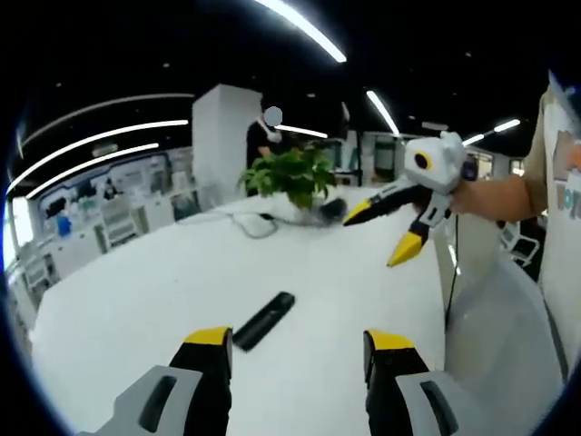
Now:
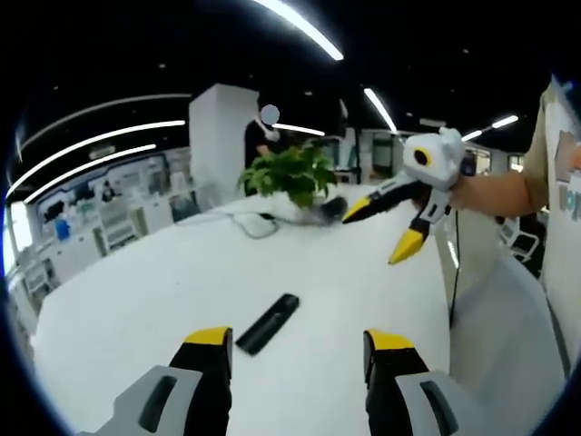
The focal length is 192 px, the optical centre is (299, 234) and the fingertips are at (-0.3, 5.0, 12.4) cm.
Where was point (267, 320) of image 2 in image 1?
[263, 318]
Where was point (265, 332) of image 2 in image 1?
[260, 329]
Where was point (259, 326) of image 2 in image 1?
[254, 323]
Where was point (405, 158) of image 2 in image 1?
[406, 162]
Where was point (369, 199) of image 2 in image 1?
[369, 202]
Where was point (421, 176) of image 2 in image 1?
[422, 180]
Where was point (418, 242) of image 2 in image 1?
[417, 246]
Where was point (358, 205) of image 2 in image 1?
[358, 208]
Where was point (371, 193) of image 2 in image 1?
[372, 197]
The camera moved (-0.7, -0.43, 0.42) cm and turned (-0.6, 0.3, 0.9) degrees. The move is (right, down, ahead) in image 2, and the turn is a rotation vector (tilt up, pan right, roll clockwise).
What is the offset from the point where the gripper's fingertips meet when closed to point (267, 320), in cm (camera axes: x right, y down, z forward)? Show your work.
Same point in image 1: (263, 318)
Lens distortion: small
Corrected for the turn = (263, 318) rotated by (0.6, -0.3, -0.9) degrees = (263, 316)
Disparity in x = 263 - 267 = -4 px, too small to triangulate
Depth ≈ 30.1 cm
Right of the camera ≈ -5.4 cm
Down from the camera ≈ 14.7 cm
From the fingertips = (right, down, depth) - fingertips = (-5.4, 14.7, 30.1) - (-0.3, 5.0, 12.4) = (-5.1, 9.7, 17.7) cm
Would closing now pinch that exact spot? no
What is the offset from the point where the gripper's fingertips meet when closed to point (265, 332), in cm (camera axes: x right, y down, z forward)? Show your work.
Same point in image 1: (260, 329)
Lens distortion: small
Corrected for the turn = (260, 329) rotated by (0.6, -0.3, -0.9) degrees = (261, 327)
Disparity in y = 327 - 332 = -5 px, too small to triangulate
Depth ≈ 27.8 cm
Right of the camera ≈ -5.5 cm
Down from the camera ≈ 15.9 cm
From the fingertips = (right, down, depth) - fingertips = (-5.5, 15.9, 27.8) - (-0.3, 5.0, 12.4) = (-5.2, 10.9, 15.4) cm
Would closing now pinch that exact spot? no
